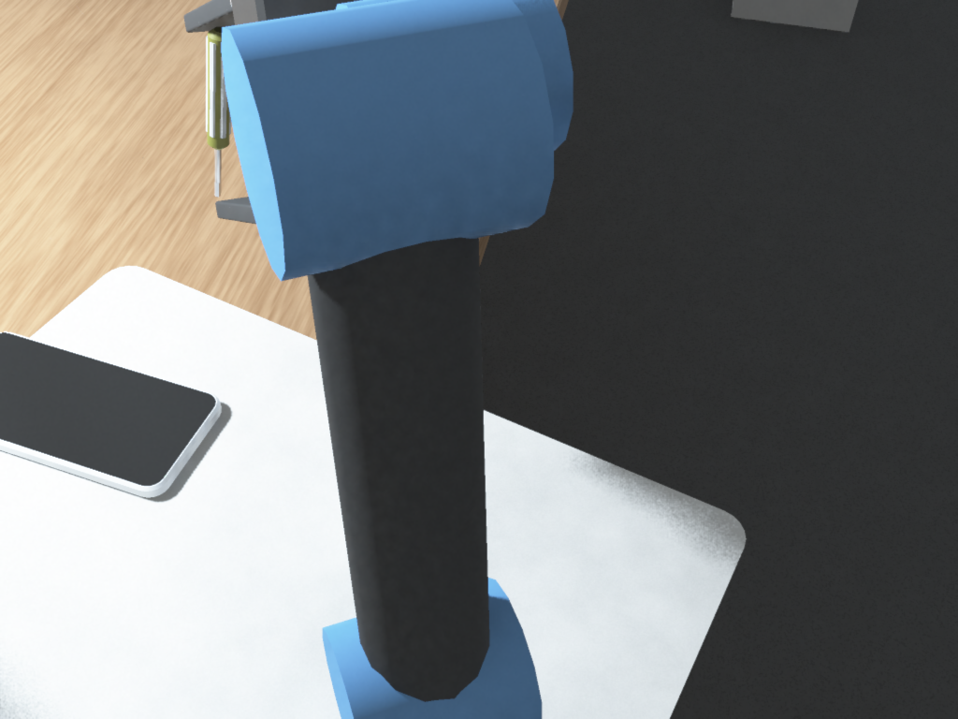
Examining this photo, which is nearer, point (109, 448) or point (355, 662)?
point (355, 662)

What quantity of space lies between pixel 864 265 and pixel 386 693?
5.052 feet

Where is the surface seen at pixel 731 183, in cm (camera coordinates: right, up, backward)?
(42.9, 29.8, -185.9)

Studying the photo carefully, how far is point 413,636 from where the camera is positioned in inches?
12.65

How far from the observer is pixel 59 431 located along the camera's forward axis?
0.570 metres

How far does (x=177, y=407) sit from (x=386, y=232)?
38.3cm

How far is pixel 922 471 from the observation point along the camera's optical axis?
1.431 meters

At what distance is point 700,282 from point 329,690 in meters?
1.293

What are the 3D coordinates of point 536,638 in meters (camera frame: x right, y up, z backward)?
(0.026, -0.128, -0.503)

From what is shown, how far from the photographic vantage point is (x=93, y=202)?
0.718 m

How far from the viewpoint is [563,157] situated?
1.899 metres

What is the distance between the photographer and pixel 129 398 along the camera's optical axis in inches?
23.12

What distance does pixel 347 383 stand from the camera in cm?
26.8

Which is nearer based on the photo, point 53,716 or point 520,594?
point 53,716

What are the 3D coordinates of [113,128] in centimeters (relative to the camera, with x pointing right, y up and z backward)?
(-26.0, 16.4, -77.8)

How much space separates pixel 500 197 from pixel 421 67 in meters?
0.032

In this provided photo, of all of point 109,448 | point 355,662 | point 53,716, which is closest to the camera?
point 355,662

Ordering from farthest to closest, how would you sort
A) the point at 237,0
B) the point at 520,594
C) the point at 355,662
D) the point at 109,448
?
the point at 109,448 > the point at 520,594 > the point at 237,0 > the point at 355,662

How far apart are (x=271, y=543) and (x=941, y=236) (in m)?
1.533

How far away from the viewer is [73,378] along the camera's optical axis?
0.596 meters

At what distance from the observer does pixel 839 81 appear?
2098 mm

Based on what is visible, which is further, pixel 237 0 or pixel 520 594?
pixel 520 594
